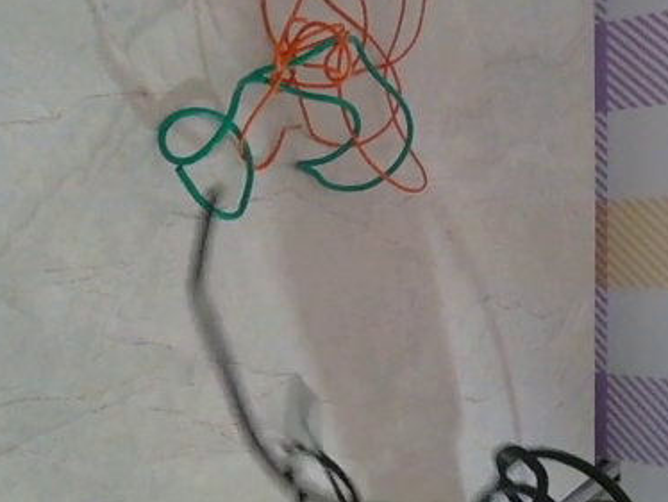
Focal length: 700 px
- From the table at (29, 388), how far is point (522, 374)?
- Straight-line distance, the table at (29, 388) to point (522, 374): 14.8 inches.
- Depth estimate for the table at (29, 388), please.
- The table at (29, 388) lies at roughly 8.9 inches from the camera.
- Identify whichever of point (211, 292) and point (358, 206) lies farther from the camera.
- Of point (211, 292) and point (358, 206), the more distant from the viewpoint is point (358, 206).
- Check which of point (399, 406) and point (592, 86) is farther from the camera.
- When point (399, 406) and point (592, 86) are compared by camera distance, the farther is point (592, 86).
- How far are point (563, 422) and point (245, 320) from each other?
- From point (563, 422) to point (245, 320) it is 14.7 inches.
